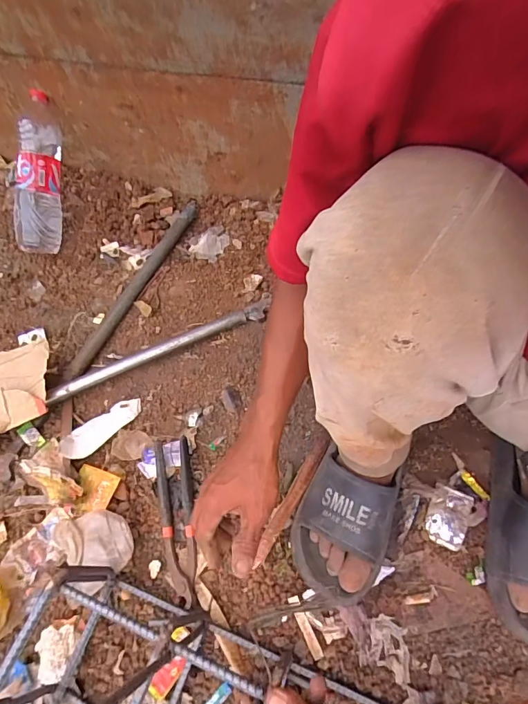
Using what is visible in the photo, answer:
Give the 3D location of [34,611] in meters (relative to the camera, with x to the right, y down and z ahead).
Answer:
(-0.218, 0.247, 0.396)

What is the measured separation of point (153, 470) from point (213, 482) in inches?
9.18

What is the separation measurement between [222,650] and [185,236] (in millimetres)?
703

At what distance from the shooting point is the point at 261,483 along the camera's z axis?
0.42 metres

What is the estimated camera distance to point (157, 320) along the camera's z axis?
76.1 cm

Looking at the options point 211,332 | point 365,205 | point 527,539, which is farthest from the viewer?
point 211,332

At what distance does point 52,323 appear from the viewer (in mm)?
802

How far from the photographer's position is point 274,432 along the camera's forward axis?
0.43m

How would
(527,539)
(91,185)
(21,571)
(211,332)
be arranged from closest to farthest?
(527,539) < (21,571) < (211,332) < (91,185)

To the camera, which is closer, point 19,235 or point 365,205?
point 365,205

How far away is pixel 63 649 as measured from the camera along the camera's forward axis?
0.51 metres

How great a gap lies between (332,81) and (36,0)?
0.82 meters

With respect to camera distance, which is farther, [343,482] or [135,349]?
[135,349]

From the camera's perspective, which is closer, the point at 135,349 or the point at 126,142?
the point at 135,349

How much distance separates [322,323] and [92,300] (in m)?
0.72

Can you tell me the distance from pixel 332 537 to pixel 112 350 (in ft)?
1.58

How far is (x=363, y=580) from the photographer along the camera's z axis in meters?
0.49

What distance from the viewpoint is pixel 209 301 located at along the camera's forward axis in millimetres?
775

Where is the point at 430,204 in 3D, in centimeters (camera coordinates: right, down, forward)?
(6.6, -5.9, 16.5)

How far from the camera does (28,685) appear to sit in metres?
0.49

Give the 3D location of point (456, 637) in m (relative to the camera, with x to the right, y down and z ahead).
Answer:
(0.227, 0.337, 0.491)

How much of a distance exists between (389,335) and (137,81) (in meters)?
0.80

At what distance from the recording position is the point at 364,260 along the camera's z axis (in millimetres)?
178
